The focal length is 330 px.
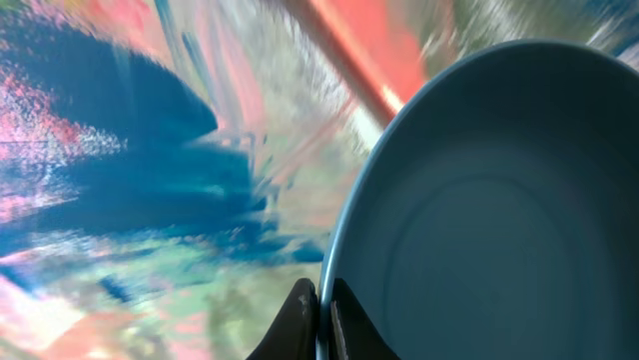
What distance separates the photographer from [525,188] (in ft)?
0.508

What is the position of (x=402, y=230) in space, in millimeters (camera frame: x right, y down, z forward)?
(32, 20, 128)

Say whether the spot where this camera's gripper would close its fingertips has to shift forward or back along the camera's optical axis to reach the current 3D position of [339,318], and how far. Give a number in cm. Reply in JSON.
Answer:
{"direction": "back", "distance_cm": 2.7}

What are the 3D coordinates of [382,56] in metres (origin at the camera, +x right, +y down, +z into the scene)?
(0.071, -0.144, 0.377)

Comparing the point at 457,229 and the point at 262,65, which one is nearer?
the point at 457,229

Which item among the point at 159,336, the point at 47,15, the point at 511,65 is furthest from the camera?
the point at 159,336

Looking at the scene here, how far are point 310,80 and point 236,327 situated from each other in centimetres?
48.4

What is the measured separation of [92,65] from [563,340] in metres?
0.483

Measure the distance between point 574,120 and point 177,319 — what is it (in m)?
0.660

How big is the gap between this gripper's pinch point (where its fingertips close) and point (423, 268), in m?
0.056

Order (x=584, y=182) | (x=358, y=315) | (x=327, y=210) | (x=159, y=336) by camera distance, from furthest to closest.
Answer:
(x=159, y=336) → (x=327, y=210) → (x=584, y=182) → (x=358, y=315)

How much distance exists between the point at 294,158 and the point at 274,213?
0.097 metres

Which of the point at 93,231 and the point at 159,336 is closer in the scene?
the point at 93,231

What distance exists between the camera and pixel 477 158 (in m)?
0.144

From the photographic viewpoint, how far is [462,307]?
0.455ft

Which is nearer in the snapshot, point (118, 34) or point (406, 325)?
point (406, 325)

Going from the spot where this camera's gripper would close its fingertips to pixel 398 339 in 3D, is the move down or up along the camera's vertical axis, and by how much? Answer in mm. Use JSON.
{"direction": "down", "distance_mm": 29}

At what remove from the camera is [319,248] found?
521mm

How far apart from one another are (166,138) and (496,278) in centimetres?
40.2

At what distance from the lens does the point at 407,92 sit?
0.400m

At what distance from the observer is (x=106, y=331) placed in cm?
61.2

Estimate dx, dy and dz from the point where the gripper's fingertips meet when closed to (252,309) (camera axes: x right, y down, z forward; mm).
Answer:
(-127, 201, 496)

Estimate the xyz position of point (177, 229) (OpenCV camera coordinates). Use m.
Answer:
(-0.222, 0.075, 0.494)

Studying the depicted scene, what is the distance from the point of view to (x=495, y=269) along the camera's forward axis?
14.6cm

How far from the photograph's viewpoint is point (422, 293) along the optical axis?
0.132 metres

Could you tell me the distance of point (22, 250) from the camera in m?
0.504

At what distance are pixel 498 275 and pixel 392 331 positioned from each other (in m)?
0.059
